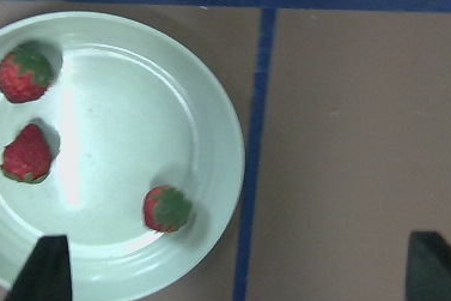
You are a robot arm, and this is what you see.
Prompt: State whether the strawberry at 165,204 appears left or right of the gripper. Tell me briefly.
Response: Easy: left.

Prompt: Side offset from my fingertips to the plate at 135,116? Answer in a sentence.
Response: My estimate is 0.055 metres to the left.

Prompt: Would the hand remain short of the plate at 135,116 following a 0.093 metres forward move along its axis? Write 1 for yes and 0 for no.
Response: 1

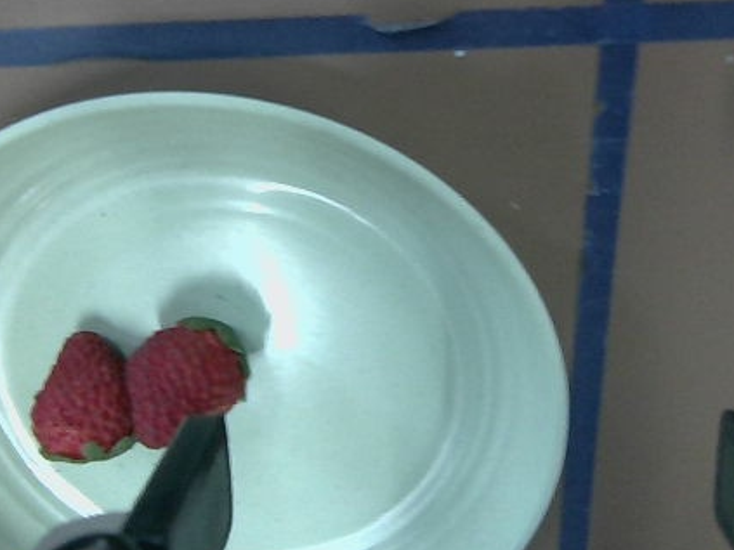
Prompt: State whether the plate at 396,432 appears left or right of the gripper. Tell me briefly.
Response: Easy: left.

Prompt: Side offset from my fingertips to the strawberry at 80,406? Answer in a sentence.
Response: My estimate is 0.103 metres to the left.

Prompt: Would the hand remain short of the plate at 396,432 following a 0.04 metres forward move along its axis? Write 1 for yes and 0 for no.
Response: 1

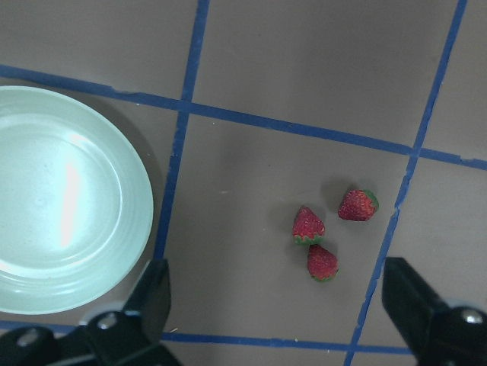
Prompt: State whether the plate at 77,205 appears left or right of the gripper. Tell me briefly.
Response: Easy: left.

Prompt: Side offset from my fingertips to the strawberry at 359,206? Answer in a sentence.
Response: My estimate is 0.090 metres to the right.

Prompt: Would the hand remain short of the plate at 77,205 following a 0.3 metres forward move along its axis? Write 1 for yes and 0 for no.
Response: 0

